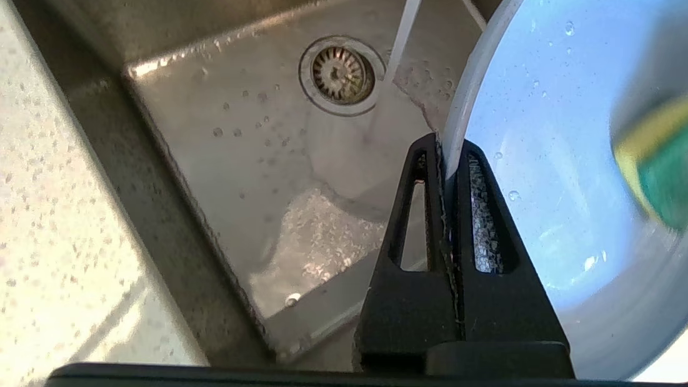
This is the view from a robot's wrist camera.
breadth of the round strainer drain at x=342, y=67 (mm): 102
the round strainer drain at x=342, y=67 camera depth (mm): 550
